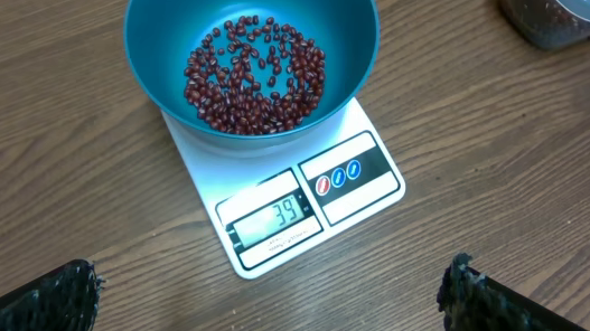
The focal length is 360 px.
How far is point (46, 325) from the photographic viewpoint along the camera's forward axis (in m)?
0.075

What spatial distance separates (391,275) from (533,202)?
143 mm

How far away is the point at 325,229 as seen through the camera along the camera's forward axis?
287 mm

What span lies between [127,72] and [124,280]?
0.187 meters

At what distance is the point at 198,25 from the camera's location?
29.5cm

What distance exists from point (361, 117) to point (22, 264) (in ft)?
0.969

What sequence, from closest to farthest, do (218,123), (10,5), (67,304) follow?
(67,304) → (218,123) → (10,5)

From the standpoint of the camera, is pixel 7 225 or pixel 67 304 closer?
pixel 67 304

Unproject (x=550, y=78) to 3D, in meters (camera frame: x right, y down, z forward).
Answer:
(0.248, -0.085, 0.362)

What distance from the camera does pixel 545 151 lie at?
0.339 meters

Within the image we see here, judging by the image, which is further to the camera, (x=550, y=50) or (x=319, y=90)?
(x=550, y=50)

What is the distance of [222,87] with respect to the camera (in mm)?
286

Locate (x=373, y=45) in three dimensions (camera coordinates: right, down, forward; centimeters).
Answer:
(5.1, -7.9, 23.9)

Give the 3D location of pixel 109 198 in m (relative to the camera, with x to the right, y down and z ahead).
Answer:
(-0.155, 0.027, 0.294)

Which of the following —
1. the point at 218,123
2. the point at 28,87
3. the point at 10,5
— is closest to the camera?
the point at 218,123

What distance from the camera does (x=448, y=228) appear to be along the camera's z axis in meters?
0.310

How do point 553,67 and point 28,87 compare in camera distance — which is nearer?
point 28,87

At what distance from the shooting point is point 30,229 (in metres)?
0.281

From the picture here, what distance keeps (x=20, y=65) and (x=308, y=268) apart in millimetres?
324

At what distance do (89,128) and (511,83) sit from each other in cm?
39.6

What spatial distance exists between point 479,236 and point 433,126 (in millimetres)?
101

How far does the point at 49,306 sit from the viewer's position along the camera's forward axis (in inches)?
2.97

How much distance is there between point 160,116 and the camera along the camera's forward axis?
0.319 meters
